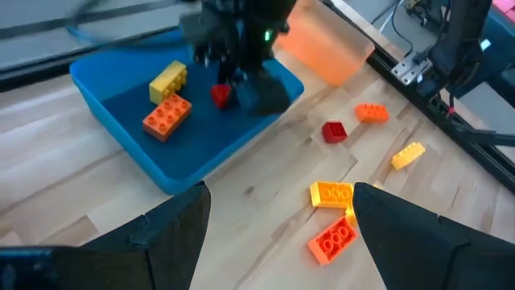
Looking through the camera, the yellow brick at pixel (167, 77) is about 36.0 cm away.
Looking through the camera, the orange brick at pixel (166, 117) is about 33.8 cm away.
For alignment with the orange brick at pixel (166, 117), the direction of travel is left.
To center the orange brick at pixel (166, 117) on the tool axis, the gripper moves 13.2 cm left and 2.3 cm down.
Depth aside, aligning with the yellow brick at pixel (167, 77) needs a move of 13.9 cm left and 2.3 cm up.
